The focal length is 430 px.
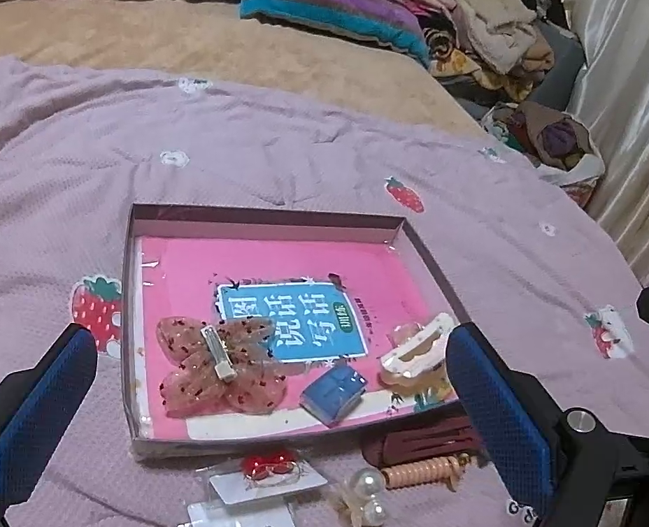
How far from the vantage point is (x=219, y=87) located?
24.90 inches

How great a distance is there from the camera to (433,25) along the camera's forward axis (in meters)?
1.52

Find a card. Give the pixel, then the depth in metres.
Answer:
(269, 470), 0.260 metres

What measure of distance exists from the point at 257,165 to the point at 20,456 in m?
0.49

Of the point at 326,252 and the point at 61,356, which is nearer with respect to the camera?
the point at 61,356

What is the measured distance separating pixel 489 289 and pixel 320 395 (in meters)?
0.28

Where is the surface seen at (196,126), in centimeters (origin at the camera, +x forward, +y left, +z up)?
(53.7, 16.9, 18.2)

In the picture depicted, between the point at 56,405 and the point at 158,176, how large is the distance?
40.4cm

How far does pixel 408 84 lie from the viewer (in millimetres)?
1002

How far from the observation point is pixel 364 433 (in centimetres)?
31.1

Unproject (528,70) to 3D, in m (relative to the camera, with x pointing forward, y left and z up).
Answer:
(1.665, -0.959, 0.837)

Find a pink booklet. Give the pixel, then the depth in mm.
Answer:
(198, 270), 382 mm

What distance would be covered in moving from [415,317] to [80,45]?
77.1cm

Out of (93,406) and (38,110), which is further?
(38,110)

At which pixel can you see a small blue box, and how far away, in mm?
(331, 388), 312 mm

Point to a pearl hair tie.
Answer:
(364, 500)

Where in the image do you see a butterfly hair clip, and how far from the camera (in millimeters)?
(219, 361), 289 millimeters

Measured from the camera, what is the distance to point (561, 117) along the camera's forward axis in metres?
1.58

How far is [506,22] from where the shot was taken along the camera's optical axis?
1.54 metres

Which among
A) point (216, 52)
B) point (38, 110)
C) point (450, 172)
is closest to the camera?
point (38, 110)

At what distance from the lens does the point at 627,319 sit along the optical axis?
0.54 metres

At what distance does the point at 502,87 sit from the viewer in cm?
172.2

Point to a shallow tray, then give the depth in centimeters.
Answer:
[269,214], 42.8 centimeters
